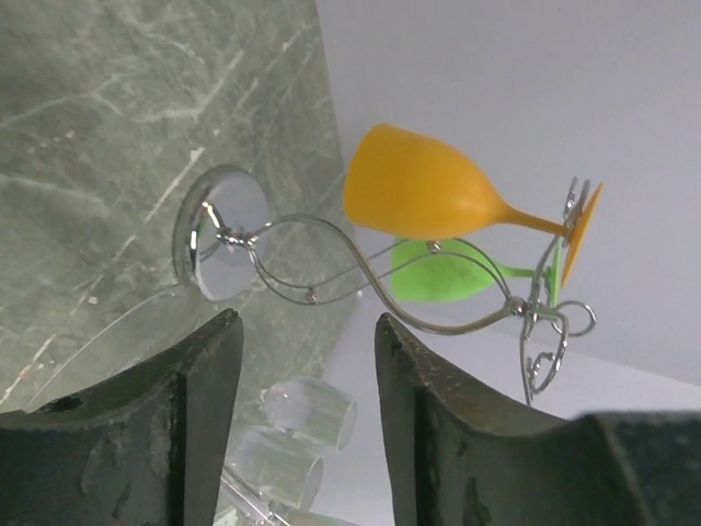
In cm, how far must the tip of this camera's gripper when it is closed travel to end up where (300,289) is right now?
59.9

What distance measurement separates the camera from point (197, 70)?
41.8 centimetres

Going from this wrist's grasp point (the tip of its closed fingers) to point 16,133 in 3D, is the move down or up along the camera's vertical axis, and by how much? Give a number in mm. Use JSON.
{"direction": "up", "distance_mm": 98}

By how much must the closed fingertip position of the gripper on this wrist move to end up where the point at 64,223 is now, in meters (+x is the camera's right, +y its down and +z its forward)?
(-0.189, -0.047, 0.174)

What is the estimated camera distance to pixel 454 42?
0.57 meters

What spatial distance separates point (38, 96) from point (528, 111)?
528mm

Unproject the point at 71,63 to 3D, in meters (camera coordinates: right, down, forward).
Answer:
(-0.185, -0.133, 0.302)

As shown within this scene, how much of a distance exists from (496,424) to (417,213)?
283mm

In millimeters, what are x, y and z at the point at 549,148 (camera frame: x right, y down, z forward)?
(258, -149, 628)

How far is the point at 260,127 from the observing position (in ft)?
1.75

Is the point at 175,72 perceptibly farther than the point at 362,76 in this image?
No

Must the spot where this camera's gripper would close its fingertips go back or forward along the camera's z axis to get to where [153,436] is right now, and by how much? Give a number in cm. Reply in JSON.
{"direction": "back", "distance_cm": 7.6}

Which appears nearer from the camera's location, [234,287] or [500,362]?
[234,287]

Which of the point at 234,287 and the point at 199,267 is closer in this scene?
the point at 199,267

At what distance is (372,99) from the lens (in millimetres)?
675

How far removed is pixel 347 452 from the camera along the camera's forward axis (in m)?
0.90

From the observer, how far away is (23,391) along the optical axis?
32.1cm

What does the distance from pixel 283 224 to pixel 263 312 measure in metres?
0.12

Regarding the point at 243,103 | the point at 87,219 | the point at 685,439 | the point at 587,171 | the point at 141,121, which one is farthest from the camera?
the point at 587,171

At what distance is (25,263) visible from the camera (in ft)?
0.99

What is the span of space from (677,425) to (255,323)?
0.62 meters

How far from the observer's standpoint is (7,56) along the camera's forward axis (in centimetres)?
26.4

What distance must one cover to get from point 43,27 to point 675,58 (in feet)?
1.85

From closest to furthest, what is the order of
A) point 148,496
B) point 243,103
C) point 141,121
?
1. point 148,496
2. point 141,121
3. point 243,103

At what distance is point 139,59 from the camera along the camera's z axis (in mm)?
354

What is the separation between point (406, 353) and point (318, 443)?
15.24 inches

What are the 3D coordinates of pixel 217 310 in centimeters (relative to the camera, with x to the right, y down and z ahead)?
(-15.3, 5.4, 53.3)
